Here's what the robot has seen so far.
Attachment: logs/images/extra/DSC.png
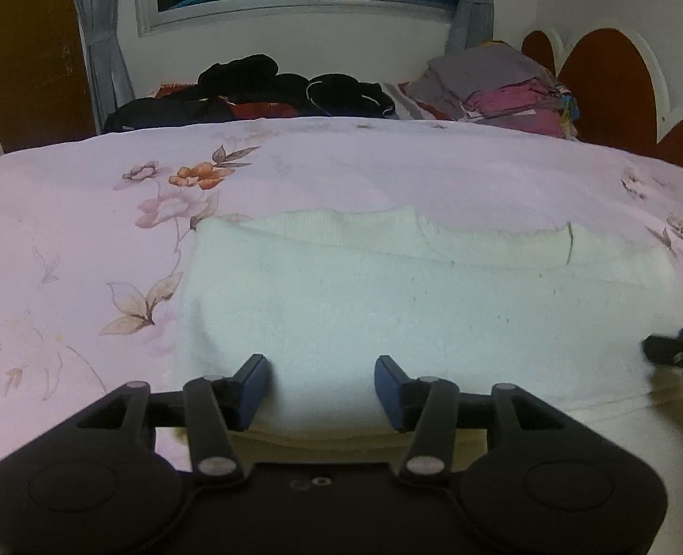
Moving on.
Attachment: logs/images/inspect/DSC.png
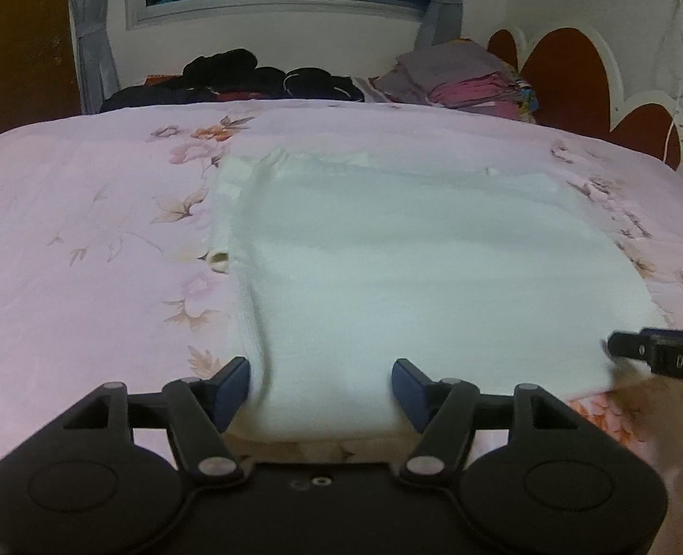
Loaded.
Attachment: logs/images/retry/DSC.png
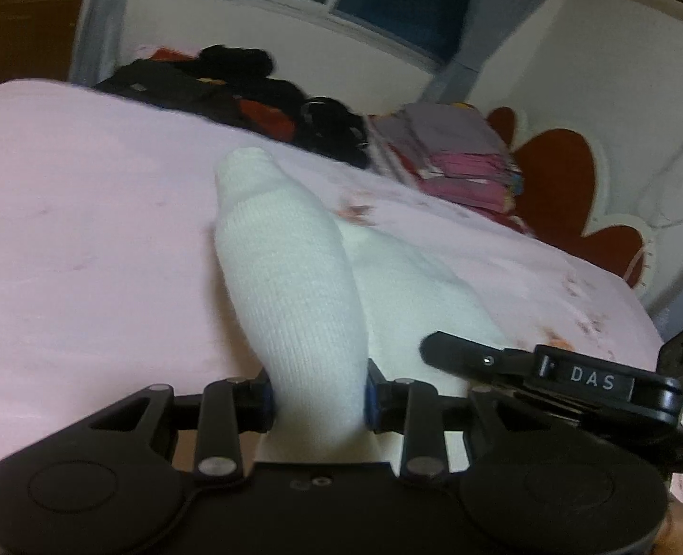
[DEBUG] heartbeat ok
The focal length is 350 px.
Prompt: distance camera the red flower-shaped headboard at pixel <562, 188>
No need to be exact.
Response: Looks like 141 cm.

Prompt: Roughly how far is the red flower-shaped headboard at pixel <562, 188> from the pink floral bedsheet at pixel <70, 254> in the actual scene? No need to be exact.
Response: Best guess: 180 cm.

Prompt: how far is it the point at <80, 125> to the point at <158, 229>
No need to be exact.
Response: 20 cm or so.

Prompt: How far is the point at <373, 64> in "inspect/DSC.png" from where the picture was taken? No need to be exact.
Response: Approximately 172 cm.

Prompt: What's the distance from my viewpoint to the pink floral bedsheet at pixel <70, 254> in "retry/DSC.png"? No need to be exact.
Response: 20 cm or so.

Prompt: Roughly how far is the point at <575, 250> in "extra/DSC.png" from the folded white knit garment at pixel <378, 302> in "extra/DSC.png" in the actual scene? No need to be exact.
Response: roughly 18 cm

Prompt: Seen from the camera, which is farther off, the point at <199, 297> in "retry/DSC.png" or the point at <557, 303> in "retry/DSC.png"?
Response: The point at <557, 303> in "retry/DSC.png", by depth.

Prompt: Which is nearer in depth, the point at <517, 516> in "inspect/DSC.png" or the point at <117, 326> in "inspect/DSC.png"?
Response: The point at <517, 516> in "inspect/DSC.png", I think.

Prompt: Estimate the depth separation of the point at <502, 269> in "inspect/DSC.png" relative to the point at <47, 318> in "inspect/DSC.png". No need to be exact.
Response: Roughly 7 cm.

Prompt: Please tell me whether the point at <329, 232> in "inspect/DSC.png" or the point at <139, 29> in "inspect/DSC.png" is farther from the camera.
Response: The point at <139, 29> in "inspect/DSC.png".

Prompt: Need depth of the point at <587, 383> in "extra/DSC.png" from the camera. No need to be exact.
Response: Estimated at 16 cm.

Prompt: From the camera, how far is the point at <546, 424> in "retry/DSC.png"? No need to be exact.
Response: Roughly 7 cm.

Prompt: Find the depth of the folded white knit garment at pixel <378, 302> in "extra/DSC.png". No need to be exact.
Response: It's 20 cm away.

